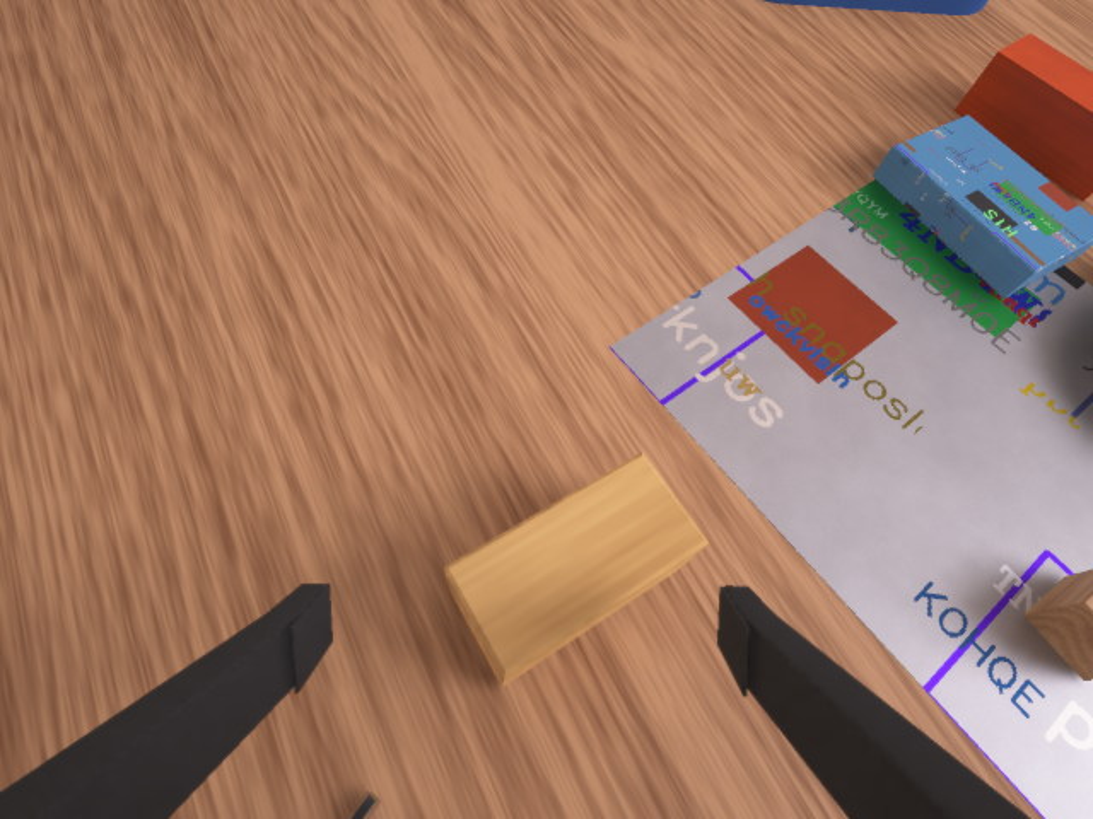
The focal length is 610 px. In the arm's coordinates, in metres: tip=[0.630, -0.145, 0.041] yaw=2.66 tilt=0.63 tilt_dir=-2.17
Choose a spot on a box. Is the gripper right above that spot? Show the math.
Box: at (986, 203)
Where the gripper would land if lowered vertically: (522, 621)
Offset right in the image ~ 0.224 m
Offset up in the image ~ 0.203 m
Image right, in the arm's axes = (cos(yaw), sin(yaw)) = (cos(2.66), sin(2.66)) = (-0.886, 0.463)
Image up, in the arm's axes = (-sin(yaw), cos(yaw)) = (-0.463, -0.886)
Move = offset right * image right + offset up * image up = 0.224 * (-0.886, 0.463) + 0.203 * (-0.463, -0.886) = (-0.292, -0.076) m
New position = tip + move = (0.630, -0.145) + (-0.292, -0.076) = (0.338, -0.221) m
Distance to move = sqrt((-0.292)**2 + (-0.076)**2) = 0.302 m
Lined up (within 0.02 m)? 0.302 >= 0.02, so no
